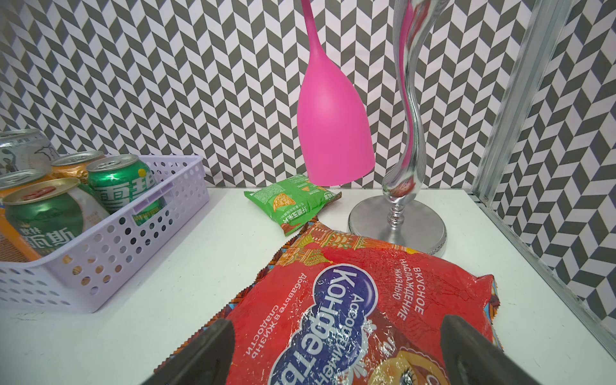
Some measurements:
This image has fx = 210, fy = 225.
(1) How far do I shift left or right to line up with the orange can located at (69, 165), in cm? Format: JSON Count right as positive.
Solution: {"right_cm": -34.2}
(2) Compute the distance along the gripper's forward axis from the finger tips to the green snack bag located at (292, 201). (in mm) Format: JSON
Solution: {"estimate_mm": 264}
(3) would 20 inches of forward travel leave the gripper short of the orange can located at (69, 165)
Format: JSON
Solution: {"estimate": false}
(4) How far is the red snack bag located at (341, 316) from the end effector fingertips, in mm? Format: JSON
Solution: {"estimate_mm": 97}
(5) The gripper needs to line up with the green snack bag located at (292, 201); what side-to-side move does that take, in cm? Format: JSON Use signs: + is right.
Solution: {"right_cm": -5.8}
